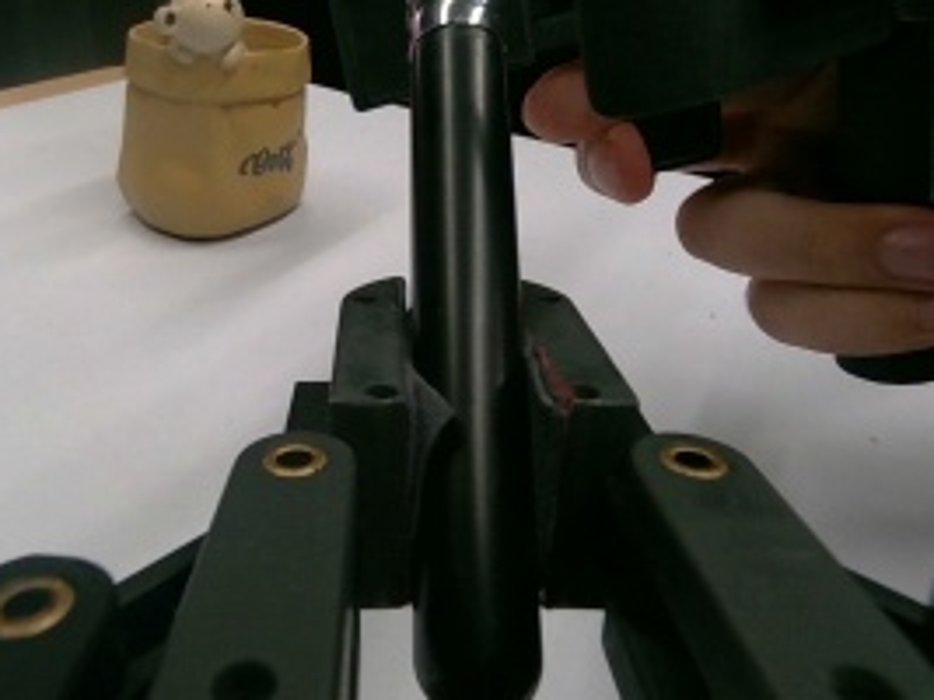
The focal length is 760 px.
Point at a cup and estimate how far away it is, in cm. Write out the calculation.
Pixel: (211, 166)
Opposite edges: (125, 124), (303, 131)
Apparent size = √((303 - 125)² + (131 - 124)²) = 178 px
Actual size ≈ 7.4 cm
Distance = focal length × actual size / apparent size = 760 × 7.4 / 178 = 31.6 cm
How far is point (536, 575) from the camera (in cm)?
7.2
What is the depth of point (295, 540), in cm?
6.0
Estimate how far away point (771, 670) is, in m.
0.043
